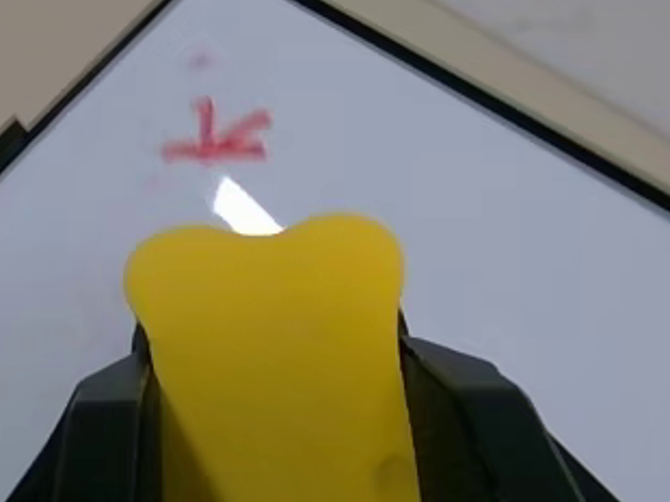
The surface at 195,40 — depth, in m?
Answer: 0.205 m.
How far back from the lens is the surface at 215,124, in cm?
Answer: 19.6 cm.
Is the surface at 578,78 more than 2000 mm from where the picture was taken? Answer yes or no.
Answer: No.
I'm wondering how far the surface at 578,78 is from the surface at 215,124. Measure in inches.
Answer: 21.7 in.
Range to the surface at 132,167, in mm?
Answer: 196 mm.
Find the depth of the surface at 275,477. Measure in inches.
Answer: 3.5 in.
